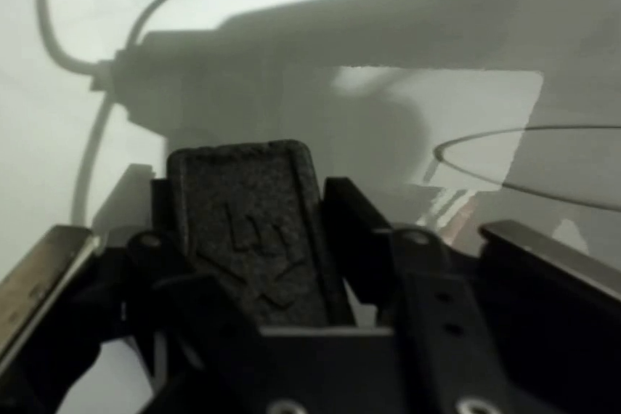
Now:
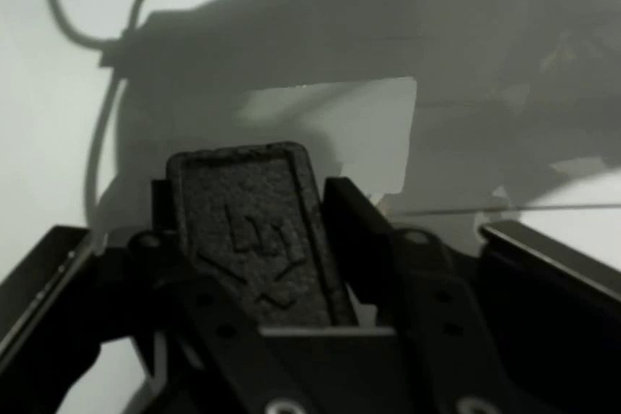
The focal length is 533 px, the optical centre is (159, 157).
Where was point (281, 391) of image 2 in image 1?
on the gripper
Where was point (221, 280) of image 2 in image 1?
on the gripper
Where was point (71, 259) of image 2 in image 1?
on the gripper
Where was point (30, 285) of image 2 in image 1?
on the gripper
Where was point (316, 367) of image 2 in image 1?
on the gripper
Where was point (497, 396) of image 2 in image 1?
on the gripper
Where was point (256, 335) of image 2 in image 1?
on the gripper
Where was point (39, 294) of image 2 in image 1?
on the gripper
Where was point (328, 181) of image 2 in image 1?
on the gripper
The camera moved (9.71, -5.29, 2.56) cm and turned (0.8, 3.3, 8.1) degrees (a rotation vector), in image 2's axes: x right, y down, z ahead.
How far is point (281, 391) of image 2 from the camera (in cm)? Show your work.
In image 1: it moves with the camera, so can't triangulate
Depth by eye ≈ 7.1 cm
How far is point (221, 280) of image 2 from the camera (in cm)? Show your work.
In image 1: it moves with the camera, so can't triangulate
Depth by eye ≈ 14.2 cm
